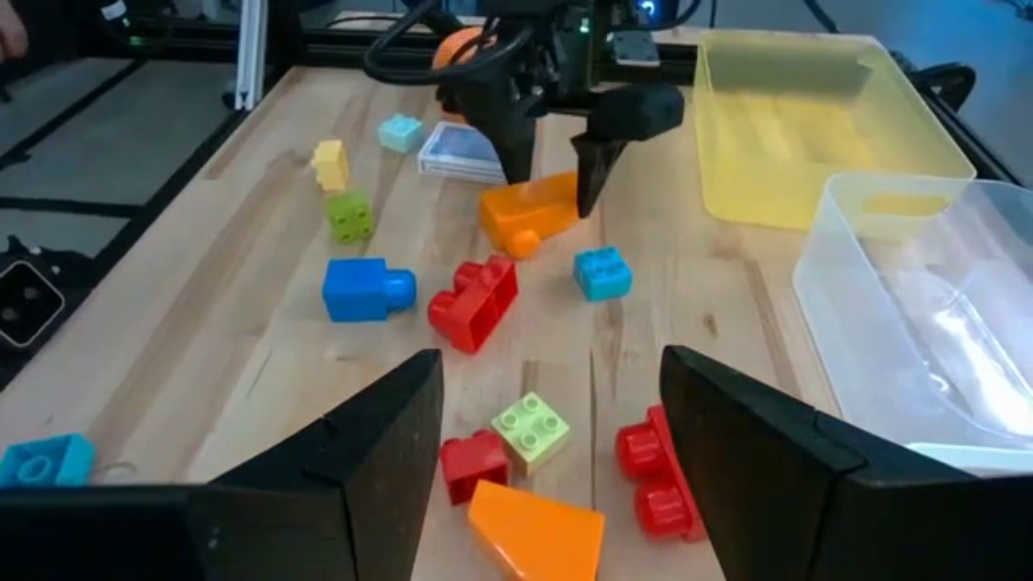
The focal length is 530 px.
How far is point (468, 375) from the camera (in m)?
0.334
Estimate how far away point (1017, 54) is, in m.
2.886
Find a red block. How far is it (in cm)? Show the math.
Position in the image: (468, 307)
Opposite edges: (446, 336), (505, 259)
Span in the image = sqrt((505 - 446)^2 + (336 - 259)^2) = 97 px
Physical span ≈ 6.6 cm
Depth = focal length * physical span / span in the image = 530 * 6.6 / 97 = 36.1 cm
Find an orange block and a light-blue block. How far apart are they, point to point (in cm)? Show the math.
Orange block: at (539, 535), depth ≈ 23.7 cm
Light-blue block: at (601, 268), depth ≈ 37.2 cm
Difference in the image plane ≈ 13.6 cm
Depth difference = 37.2 - 23.7 = 13.5 cm
Total distance = sqrt(difference in the image plane^2 + depth difference^2) = sqrt(13.6^2 + 13.5^2) = 19.2 cm
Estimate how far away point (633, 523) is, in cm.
27.2
